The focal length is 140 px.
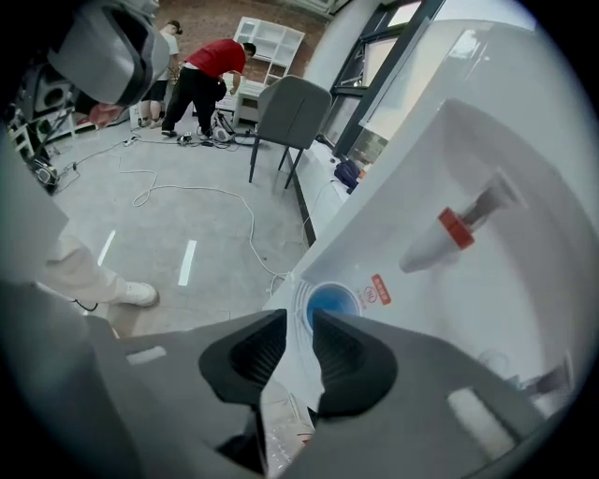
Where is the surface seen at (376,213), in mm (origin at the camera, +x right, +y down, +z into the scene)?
(75, -26, 126)

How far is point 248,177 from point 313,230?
75.7 centimetres

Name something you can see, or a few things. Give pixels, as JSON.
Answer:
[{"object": "red-tipped tap", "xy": [456, 229]}, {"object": "white water dispenser", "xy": [486, 122]}]

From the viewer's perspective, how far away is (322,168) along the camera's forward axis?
2.793 feet

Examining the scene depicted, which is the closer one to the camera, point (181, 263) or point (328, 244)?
point (328, 244)

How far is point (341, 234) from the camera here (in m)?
0.157

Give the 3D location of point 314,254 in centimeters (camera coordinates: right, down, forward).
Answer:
(2.2, 2.1, 20.7)

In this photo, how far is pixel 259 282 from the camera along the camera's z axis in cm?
66.8

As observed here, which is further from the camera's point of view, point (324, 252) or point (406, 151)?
point (324, 252)

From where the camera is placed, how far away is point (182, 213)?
0.700m

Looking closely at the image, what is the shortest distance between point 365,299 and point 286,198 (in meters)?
1.088

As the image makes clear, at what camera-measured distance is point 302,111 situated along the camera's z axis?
2.130 ft

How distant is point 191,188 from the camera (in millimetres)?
827

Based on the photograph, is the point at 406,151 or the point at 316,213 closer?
the point at 406,151

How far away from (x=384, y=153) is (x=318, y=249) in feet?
0.450

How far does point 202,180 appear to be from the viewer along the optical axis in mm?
909

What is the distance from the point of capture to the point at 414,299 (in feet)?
0.324
